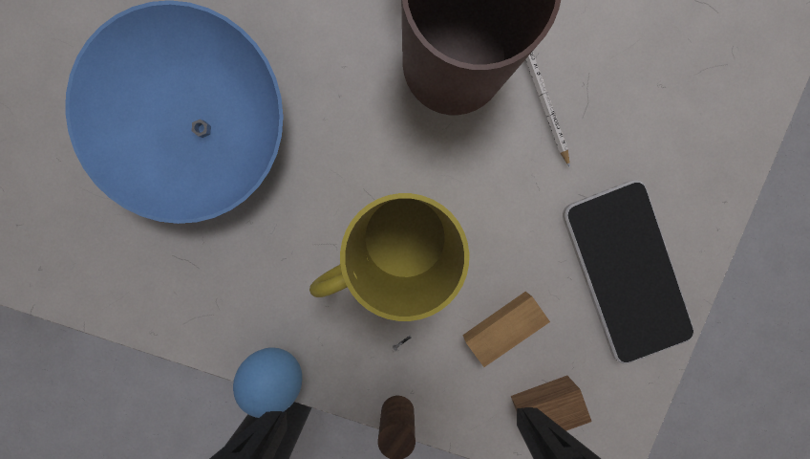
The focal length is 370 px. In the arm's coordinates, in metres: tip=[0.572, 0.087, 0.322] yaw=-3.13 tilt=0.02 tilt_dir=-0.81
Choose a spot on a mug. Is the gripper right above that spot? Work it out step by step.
Mug: at (400, 258)
Spot straight below the gripper: (404, 266)
Gap right in the image ≈ -0.004 m
Gap up in the image ≈ 0.007 m
Image right, in the arm's axes = (cos(yaw), sin(yaw)) = (cos(-3.13), sin(-3.13)) = (-1.000, -0.012)
Image up, in the arm's axes = (-sin(yaw), cos(yaw)) = (0.012, -1.000)
Move = gap right * image right + gap up * image up = -0.004 * (-1.000, -0.012) + 0.007 * (0.012, -1.000) = (0.004, -0.007) m
Target = tip + move = (0.572, 0.087) + (0.004, -0.007) = (0.576, 0.080) m
Distance to move = sqrt(0.004^2 + (-0.007)^2) = 0.008 m
Lined up (within 0.02 m)? 0.008 < 0.02, so yes
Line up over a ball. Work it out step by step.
Ball: at (267, 382)
Spot straight below the gripper: (404, 266)
Gap right in the image ≈ -0.109 m
Gap up in the image ≈ -0.083 m
Image right, in the arm's axes = (cos(yaw), sin(yaw)) = (cos(-3.13), sin(-3.13)) = (-1.000, -0.012)
Image up, in the arm's axes = (-sin(yaw), cos(yaw)) = (0.012, -1.000)
Move = gap right * image right + gap up * image up = -0.109 * (-1.000, -0.012) + (-0.083) * (0.012, -1.000) = (0.108, 0.084) m
Target = tip + move = (0.572, 0.087) + (0.108, 0.084) = (0.680, 0.171) m
Distance to move = sqrt(0.108^2 + 0.084^2) = 0.137 m
Lined up before the move (within 0.02 m)? 0.137 >= 0.02, so no
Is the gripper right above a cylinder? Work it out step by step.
Cylinder: at (396, 427)
Spot straight below the gripper: (404, 266)
Gap right in the image ≈ -0.007 m
Gap up in the image ≈ -0.127 m
Image right, in the arm's axes = (cos(yaw), sin(yaw)) = (cos(-3.13), sin(-3.13)) = (-1.000, -0.012)
Image up, in the arm's axes = (-sin(yaw), cos(yaw)) = (0.012, -1.000)
Move = gap right * image right + gap up * image up = -0.007 * (-1.000, -0.012) + (-0.127) * (0.012, -1.000) = (0.005, 0.127) m
Target = tip + move = (0.572, 0.087) + (0.005, 0.127) = (0.577, 0.214) m
Distance to move = sqrt(0.005^2 + 0.127^2) = 0.127 m
Lined up (within 0.02 m)? 0.127 >= 0.02, so no
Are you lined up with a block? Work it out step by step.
Block: at (505, 328)
Spot straight below the gripper: (404, 266)
Gap right in the image ≈ 0.087 m
Gap up in the image ≈ -0.053 m
Image right, in the arm's axes = (cos(yaw), sin(yaw)) = (cos(-3.13), sin(-3.13)) = (-1.000, -0.012)
Image up, in the arm's axes = (-sin(yaw), cos(yaw)) = (0.012, -1.000)
Move = gap right * image right + gap up * image up = 0.087 * (-1.000, -0.012) + (-0.053) * (0.012, -1.000) = (-0.088, 0.052) m
Target = tip + move = (0.572, 0.087) + (-0.088, 0.052) = (0.484, 0.139) m
Distance to move = sqrt((-0.088)^2 + 0.052^2) = 0.102 m
Lined up (within 0.02 m)? 0.102 >= 0.02, so no
